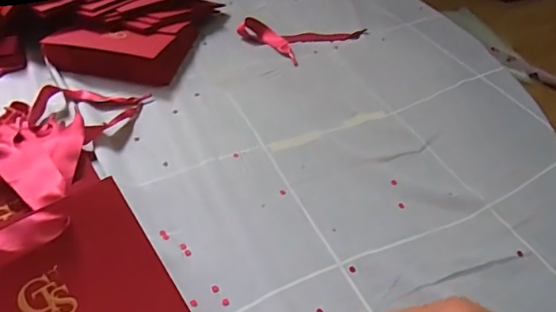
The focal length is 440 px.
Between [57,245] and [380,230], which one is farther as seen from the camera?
[380,230]

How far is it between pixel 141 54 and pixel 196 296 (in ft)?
0.983

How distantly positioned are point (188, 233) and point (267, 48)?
1.093 feet

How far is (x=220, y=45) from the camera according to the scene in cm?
62.2

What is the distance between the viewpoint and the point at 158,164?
432 mm

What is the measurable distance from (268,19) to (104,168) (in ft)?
1.223

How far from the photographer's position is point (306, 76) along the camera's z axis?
1.893ft

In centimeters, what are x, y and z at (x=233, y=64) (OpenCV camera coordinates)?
(-6.0, -12.2, 59.2)

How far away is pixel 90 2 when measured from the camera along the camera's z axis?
560 mm

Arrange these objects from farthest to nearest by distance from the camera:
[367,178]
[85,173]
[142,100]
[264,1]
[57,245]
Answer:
[264,1] > [142,100] > [367,178] > [85,173] > [57,245]

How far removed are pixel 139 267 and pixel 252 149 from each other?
0.636 ft

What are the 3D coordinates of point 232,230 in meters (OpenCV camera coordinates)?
(-0.039, 0.064, 0.383)

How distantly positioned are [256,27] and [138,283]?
44.6 cm

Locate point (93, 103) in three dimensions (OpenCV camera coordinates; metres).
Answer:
(-0.205, -0.059, 0.493)

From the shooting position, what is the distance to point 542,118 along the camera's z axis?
54.3 centimetres

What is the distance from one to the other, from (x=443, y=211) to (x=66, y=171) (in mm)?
325

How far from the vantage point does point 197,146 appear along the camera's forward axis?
45.6cm

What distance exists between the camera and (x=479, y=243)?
38.9cm

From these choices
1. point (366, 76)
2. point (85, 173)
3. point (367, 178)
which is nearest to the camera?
point (85, 173)

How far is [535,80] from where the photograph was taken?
127.6 centimetres

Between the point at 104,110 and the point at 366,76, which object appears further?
the point at 366,76

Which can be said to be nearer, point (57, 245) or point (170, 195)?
point (57, 245)

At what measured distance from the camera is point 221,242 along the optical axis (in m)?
0.372
